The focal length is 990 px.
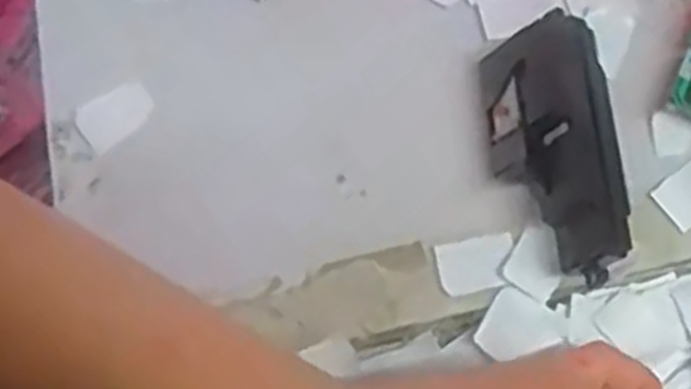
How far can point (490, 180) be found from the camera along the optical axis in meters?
0.374

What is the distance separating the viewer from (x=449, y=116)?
389 millimetres

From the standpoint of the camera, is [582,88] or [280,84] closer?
[582,88]

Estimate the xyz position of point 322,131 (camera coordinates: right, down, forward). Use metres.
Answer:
(-0.009, -0.025, 0.396)

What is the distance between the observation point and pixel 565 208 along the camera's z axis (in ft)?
1.153

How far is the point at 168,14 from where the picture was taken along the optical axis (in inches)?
16.59

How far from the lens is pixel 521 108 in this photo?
36.0 centimetres

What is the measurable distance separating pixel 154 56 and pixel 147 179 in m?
0.053

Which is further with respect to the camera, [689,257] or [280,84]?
[280,84]

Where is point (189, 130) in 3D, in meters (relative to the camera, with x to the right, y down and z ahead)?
(-0.061, -0.026, 0.402)

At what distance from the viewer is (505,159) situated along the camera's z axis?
0.365 metres

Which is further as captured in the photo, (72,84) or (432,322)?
(72,84)

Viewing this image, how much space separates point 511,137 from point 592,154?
0.104ft

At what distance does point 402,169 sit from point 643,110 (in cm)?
9.8

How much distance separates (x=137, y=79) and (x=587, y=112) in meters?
0.181

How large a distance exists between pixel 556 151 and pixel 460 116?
0.049 m

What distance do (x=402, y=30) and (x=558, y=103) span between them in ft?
0.277

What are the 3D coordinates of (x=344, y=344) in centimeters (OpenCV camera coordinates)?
(0.0, 5.5, 36.6)

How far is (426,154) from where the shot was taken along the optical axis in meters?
0.389

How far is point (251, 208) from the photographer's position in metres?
0.388

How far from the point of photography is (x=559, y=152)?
35.3 cm
